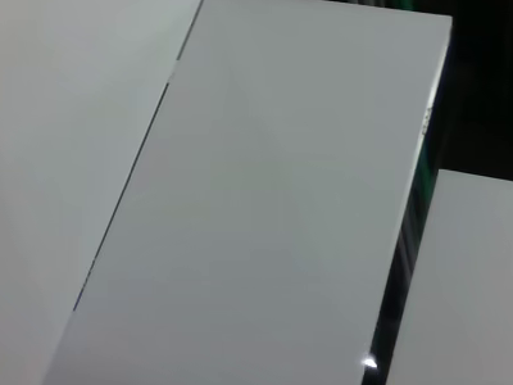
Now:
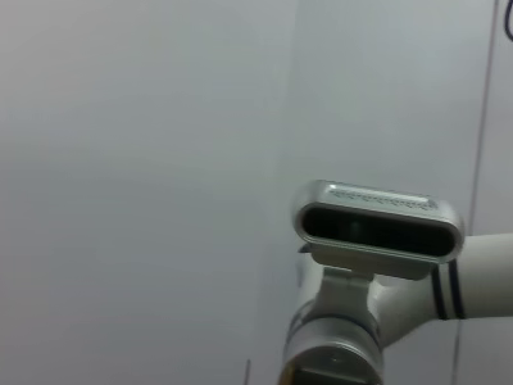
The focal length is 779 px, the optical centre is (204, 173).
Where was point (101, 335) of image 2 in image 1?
out of view
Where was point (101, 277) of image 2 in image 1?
out of view
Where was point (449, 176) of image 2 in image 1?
out of view
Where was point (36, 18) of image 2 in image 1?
[156, 271]
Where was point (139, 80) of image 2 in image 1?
[231, 336]
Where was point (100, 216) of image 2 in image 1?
out of view
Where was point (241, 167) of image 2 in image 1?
out of view
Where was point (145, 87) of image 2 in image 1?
[236, 343]
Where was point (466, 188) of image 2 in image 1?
out of view
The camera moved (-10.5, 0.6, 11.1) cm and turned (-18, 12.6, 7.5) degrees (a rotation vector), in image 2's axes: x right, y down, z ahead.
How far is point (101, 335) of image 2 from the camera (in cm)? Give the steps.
Same point in image 1: out of view, so can't triangulate
Depth by eye ~ 84.6 cm
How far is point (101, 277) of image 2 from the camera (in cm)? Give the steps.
Same point in image 1: out of view, so can't triangulate
Depth by eye ~ 85.2 cm
